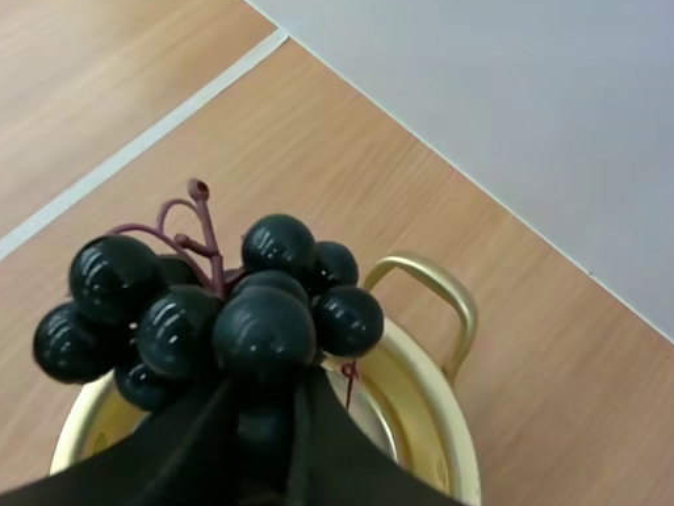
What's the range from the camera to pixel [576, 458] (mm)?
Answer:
263
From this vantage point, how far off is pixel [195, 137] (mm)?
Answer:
337
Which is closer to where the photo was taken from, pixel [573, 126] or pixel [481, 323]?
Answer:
pixel [573, 126]
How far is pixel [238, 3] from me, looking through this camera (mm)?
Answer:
383
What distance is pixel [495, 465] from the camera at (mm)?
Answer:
262
